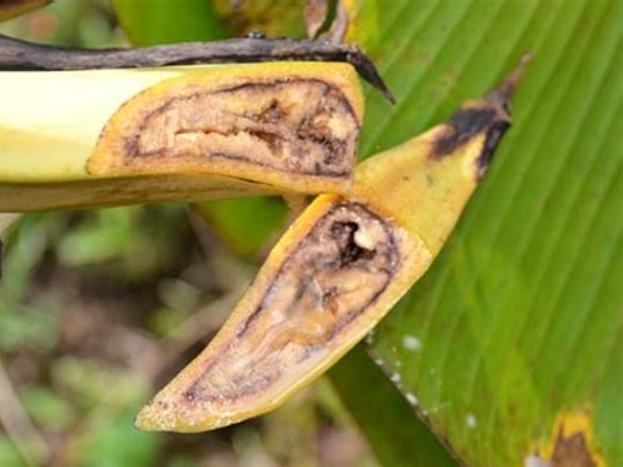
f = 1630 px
Prompt: The banana at <335, 273> and the spot at <485, 197>: distance in mm? Return JSON.
Response: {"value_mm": 92}

Prompt: Please tell me the depth of the spot at <276, 79> as seen from the camera. Use mm. Return JSON.
Response: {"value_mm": 375}

Prompt: What's the extra depth of the spot at <485, 197> beyond the spot at <95, 138> in mm? Return JSON.
Response: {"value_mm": 135}

Prompt: Using depth, how far is the spot at <95, 138> from the spot at <276, 79> in mm? Return JSON.
Response: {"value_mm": 47}

Prompt: Range to the banana at <335, 273> in mm? Return JSON.
Response: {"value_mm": 413}

Prompt: Could you check if the spot at <236, 113> is closer to the camera than 190 millimeters? Return JSON.
Response: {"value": false}

